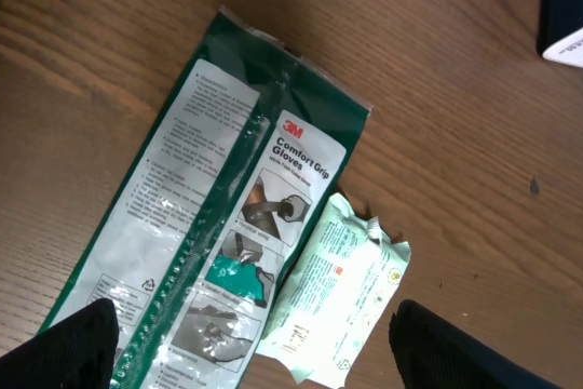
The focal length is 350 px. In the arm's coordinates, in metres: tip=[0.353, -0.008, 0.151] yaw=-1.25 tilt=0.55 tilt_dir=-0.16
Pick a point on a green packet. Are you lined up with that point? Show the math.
Green packet: pixel (207, 225)
Going straight down, the gripper lands at: (190, 249)
Gap right in the image ~ 0.011 m
Gap up in the image ~ 0.016 m
Image right, in the arm's axes = (cos(yaw), sin(yaw)) = (cos(-1.25), sin(-1.25)) = (0.315, -0.949)
Image up, in the arm's axes = (-sin(yaw), cos(yaw)) = (0.949, 0.315)
Move = gap right * image right + gap up * image up = 0.011 * (0.315, -0.949) + 0.016 * (0.949, 0.315) = (0.019, -0.005) m
Goal = tip + move = (0.353, -0.008) + (0.019, -0.005) = (0.372, -0.013) m
Length of the move = sqrt(0.019**2 + (-0.005)**2) = 0.01965 m
Lined up (within 0.02 m)? 0.01965 < 0.02, so yes
